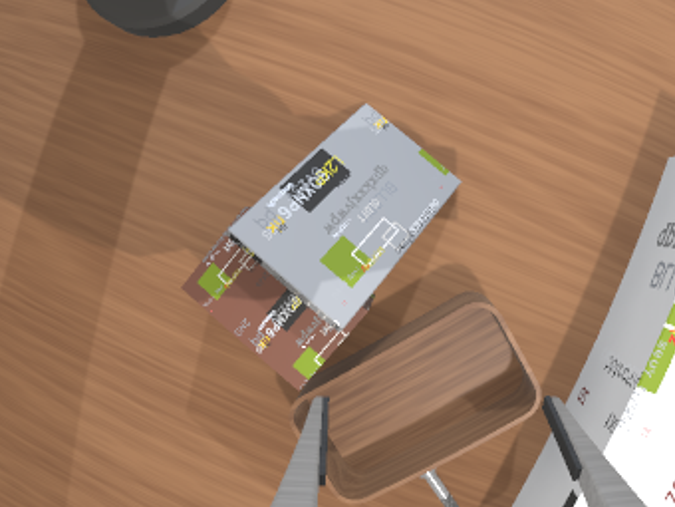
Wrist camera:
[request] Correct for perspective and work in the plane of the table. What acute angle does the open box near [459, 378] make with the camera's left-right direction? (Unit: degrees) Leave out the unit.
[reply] 31
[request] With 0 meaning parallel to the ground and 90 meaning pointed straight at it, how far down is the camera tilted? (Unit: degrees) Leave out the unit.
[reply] 82
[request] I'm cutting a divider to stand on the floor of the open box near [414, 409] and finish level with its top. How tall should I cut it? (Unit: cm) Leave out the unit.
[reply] 3.5
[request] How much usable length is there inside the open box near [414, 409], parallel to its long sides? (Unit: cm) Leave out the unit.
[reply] 9.8
